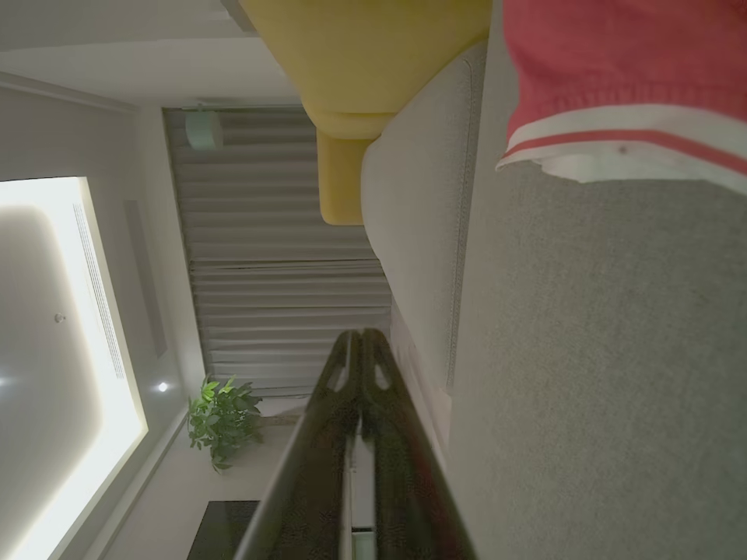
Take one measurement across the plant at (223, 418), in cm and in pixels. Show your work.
True span ~ 69.5 cm
Opposite edges: (191, 444), (251, 396)
Span in pixels = sqrt((251 - 191)**2 + (444 - 396)**2) = 77 px
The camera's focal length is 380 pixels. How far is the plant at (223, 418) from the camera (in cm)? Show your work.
Depth = focal length * true span / span in pixels = 380 * 69.5 / 77 = 343.0 cm
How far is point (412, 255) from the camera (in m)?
0.74
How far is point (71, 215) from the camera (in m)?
2.61
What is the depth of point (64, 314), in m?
2.56
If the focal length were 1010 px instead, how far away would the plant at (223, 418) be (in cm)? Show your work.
Depth = focal length * true span / span in pixels = 1010 * 69.5 / 77 = 911.6 cm
